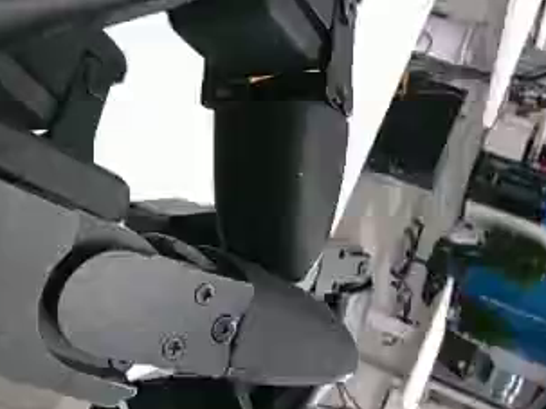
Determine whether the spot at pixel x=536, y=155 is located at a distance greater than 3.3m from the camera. Yes
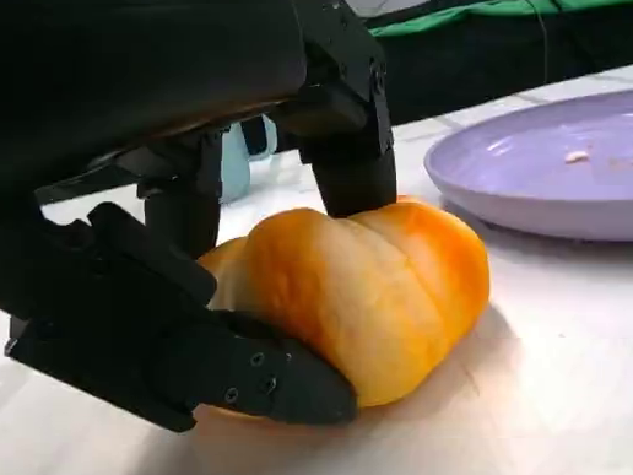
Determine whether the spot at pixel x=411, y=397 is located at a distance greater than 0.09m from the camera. Yes
